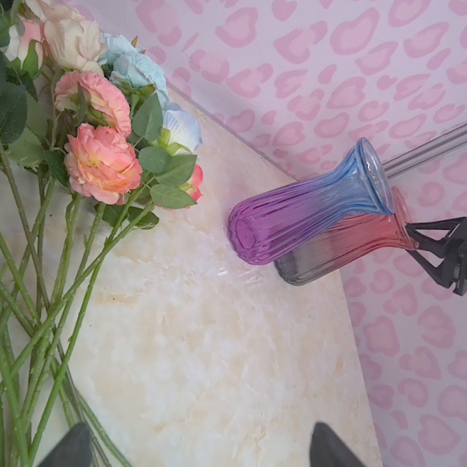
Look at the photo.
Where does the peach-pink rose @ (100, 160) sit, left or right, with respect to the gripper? left
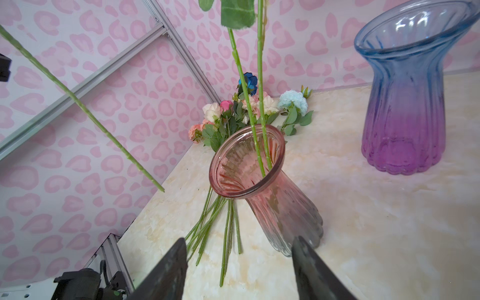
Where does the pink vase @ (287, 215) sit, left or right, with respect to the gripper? right
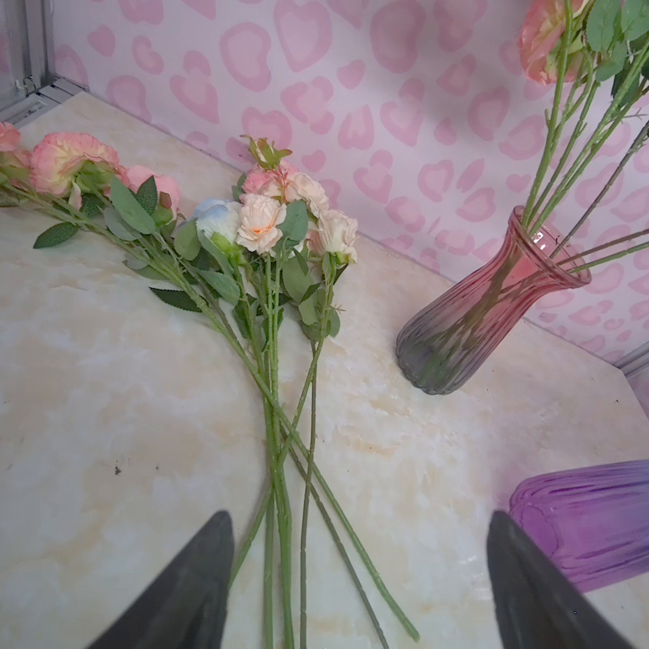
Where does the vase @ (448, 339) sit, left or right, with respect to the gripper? right
